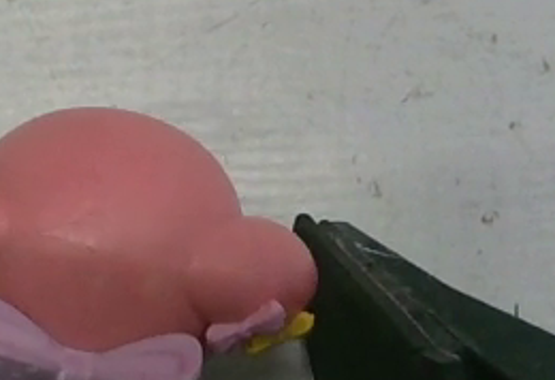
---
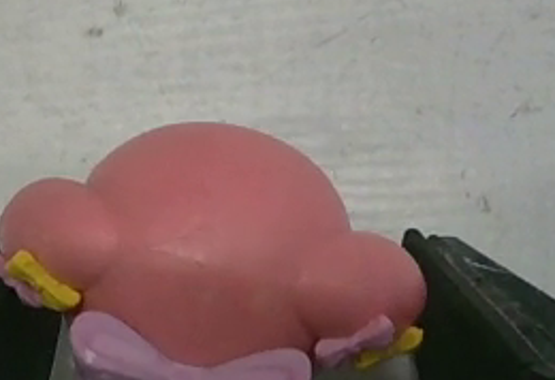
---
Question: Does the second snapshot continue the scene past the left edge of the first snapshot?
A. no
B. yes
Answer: B

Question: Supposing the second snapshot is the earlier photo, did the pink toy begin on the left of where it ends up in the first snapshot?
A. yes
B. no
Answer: B

